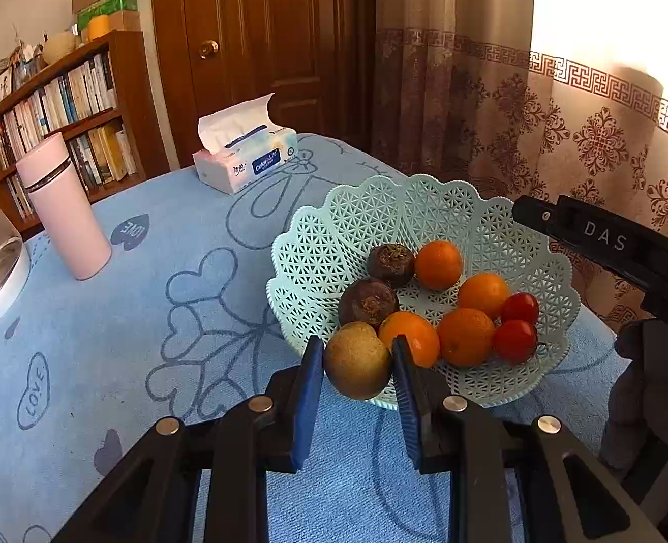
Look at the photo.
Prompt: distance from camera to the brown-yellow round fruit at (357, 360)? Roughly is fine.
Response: Around 11 cm.

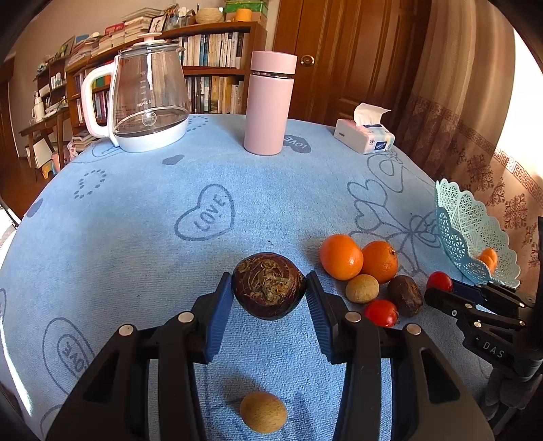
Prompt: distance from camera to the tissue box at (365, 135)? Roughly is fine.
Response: Around 36 cm.

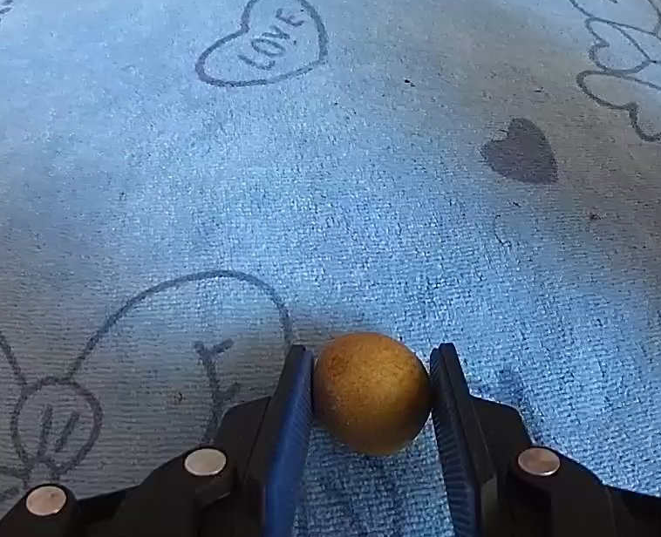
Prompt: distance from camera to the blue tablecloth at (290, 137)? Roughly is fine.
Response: Around 19 cm.

